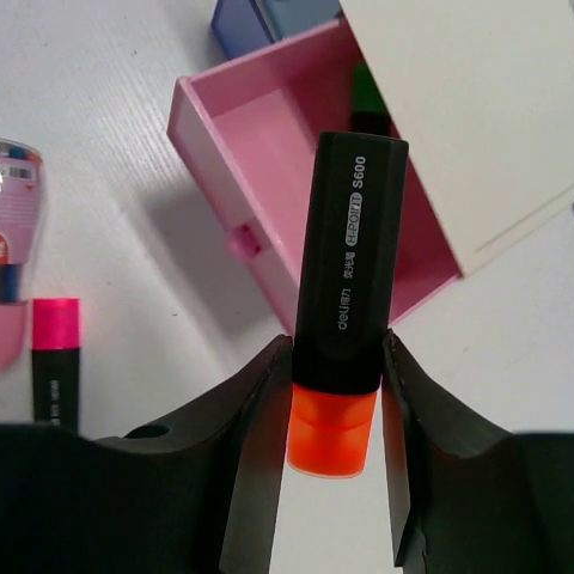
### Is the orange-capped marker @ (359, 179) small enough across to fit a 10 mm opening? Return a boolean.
False

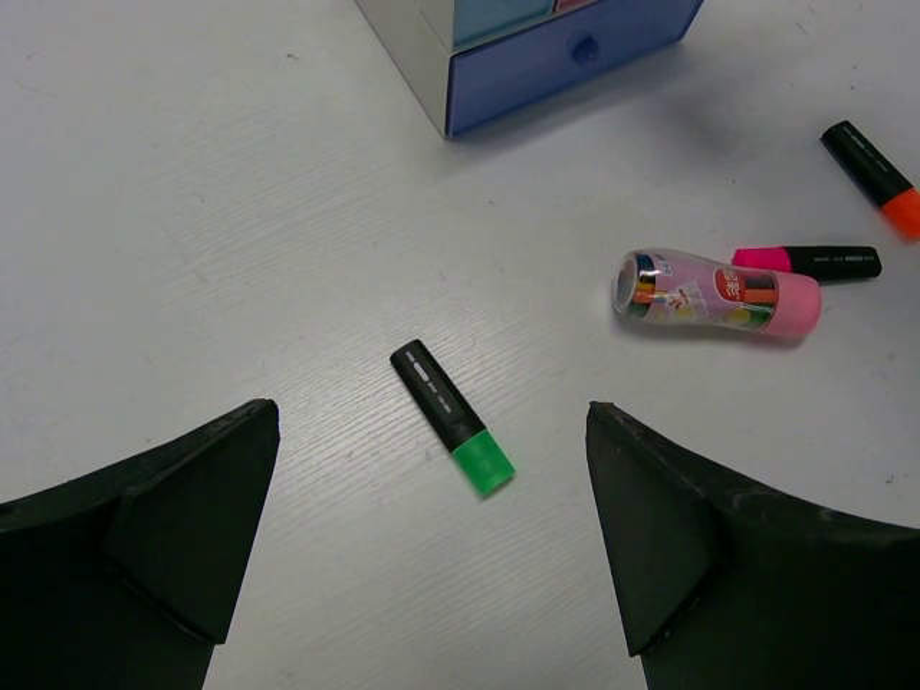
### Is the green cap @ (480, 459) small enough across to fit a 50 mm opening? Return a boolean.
True

